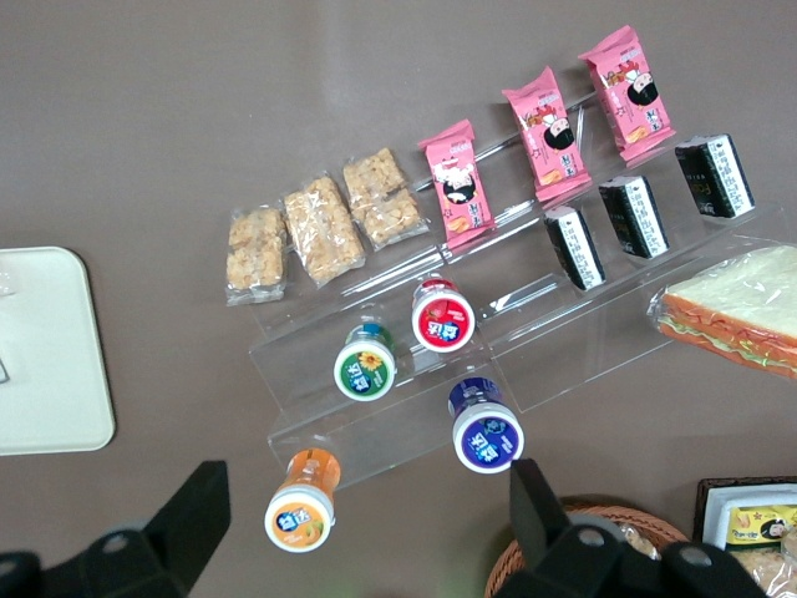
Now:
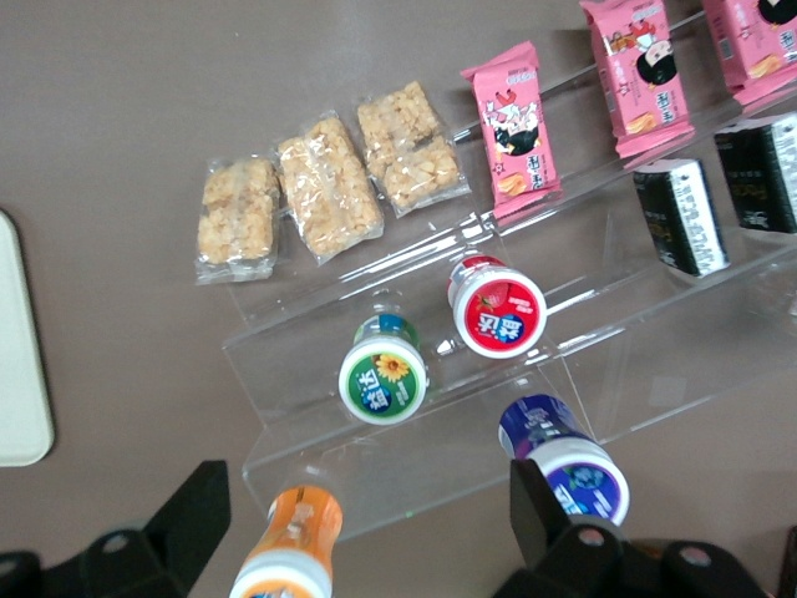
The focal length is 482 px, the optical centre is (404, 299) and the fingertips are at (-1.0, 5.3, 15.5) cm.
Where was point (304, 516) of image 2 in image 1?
[313, 466]
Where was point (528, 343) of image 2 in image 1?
[462, 341]
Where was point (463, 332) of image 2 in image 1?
[418, 334]
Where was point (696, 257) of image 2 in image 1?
[582, 277]
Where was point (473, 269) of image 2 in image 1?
[427, 290]
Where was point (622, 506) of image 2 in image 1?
[520, 445]
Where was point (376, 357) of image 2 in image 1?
[359, 354]
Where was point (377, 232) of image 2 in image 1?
[360, 262]
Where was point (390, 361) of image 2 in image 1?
[369, 357]
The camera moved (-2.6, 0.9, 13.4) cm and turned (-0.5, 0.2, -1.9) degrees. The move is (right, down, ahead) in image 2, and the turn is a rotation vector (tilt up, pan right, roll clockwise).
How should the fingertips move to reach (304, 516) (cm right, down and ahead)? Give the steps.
Match in image 1: (313, 466)
Lens distortion: small
Without the rotation = (313, 466) rotated by (0.5, -0.2, 1.9) degrees = (306, 458)
Shift in y = 458 − 516 = -58 px
Pixels from centre = 458 − 299 = 159 px
Depth = (focal length × move down − pixels from centre × move ahead) / shift = (482 × 0.9 − 159 × 13.4) / (-58) = (433.8 − 2130.6) / (-58) = -1696.8 / (-58) = 29.3 cm
Right of the camera = (x − centre x) × depth / focal length = (304 − 404) × 29.3 / 482 = -6.1 cm
Down from the camera = (y − centre y) × depth / focal length = (516 − 299) × 29.3 / 482 = 13.2 cm
From the fingertips = (right, down, depth) − fingertips = (-6.1, 13.2, 29.3) − (-1.0, 5.3, 15.5) = (-5.1, 7.9, 13.8) cm
If I closed now, would that point be between the fingertips? no
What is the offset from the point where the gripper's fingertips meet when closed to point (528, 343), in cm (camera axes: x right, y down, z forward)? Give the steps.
Match in image 1: (462, 341)
Lens distortion: small
Without the rotation = (462, 341) rotated by (0.5, -0.2, 1.9) degrees = (459, 339)
Shift in x = 459 − 528 = -69 px
Pixels from centre = 459 − 404 = 55 px
Depth = (focal length × move right − pixels from centre × move ahead) / shift = (482 × (-2.6) − 55 × 13.4) / (-69) = (-1253.2 − 737) / (-69) = -1990.2 / (-69) = 28.8 cm
Right of the camera = (x − centre x) × depth / focal length = (528 − 404) × 28.8 / 482 = 7.4 cm
Down from the camera = (y − centre y) × depth / focal length = (343 − 299) × 28.8 / 482 = 2.6 cm
From the fingertips = (right, down, depth) − fingertips = (7.4, 2.6, 28.8) − (-1.0, 5.3, 15.5) = (8.4, -2.7, 13.3) cm
If I closed now, would that point be between the fingertips? no
